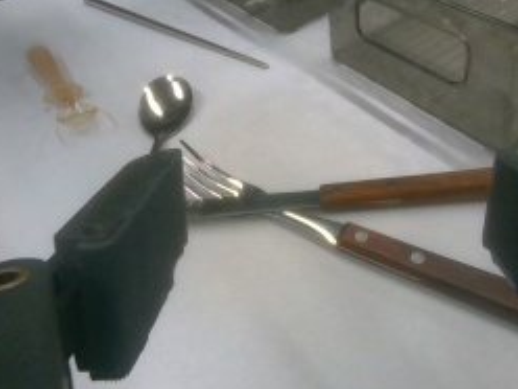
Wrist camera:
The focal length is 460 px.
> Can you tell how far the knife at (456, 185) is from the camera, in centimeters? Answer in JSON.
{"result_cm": 22.5}
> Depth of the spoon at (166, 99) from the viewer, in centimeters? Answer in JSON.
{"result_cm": 30.1}
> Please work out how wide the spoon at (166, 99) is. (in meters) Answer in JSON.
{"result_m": 0.044}
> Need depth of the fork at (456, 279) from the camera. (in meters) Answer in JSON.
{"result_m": 0.189}
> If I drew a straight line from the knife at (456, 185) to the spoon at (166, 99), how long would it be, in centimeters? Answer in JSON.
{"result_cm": 18.9}
